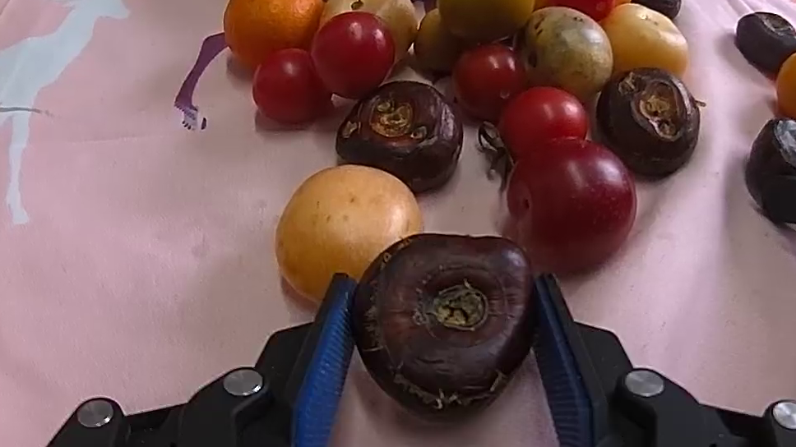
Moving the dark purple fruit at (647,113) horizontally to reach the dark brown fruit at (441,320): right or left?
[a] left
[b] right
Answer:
a
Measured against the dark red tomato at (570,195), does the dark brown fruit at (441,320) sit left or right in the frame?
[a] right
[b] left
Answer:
b
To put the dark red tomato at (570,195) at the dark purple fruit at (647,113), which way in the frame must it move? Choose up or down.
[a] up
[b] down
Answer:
a
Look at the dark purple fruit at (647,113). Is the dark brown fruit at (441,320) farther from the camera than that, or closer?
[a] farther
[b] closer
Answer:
b
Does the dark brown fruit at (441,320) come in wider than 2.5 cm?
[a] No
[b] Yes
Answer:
b
